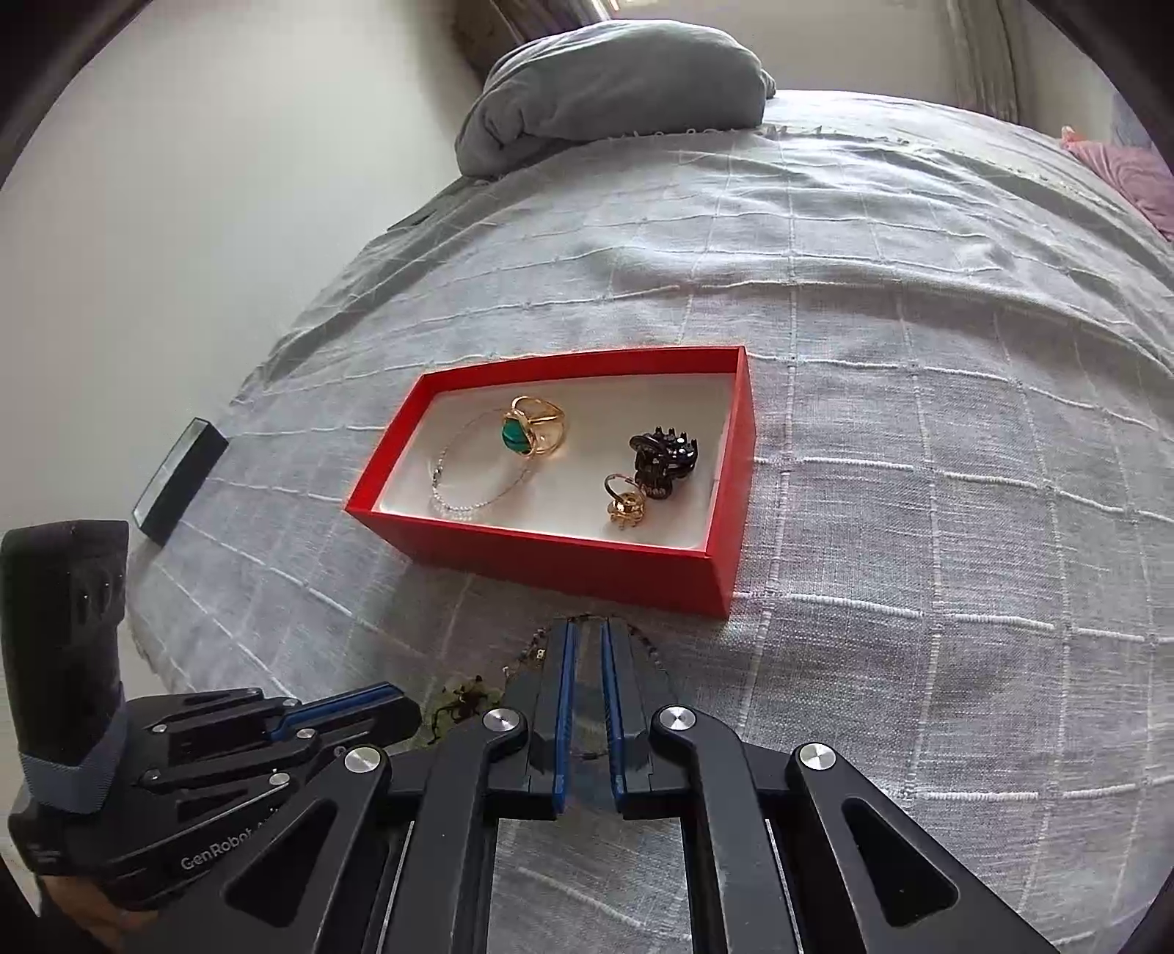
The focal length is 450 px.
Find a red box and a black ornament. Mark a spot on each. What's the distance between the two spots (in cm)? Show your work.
Red box: pixel (690, 581), depth ≈ 14.4 cm
Black ornament: pixel (666, 459), depth ≈ 15.7 cm
Gap across the image ≈ 4.2 cm
Depth gap = 15.7 - 14.4 = 1.3 cm
Distance = √(gap across the image² + depth gap²) = √(4.2² + 1.3²) = 4.4 cm
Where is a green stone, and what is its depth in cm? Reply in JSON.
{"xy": [515, 439], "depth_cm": 18.9}
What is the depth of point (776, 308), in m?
0.247
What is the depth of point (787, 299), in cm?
24.6
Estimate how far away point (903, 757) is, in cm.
11.8
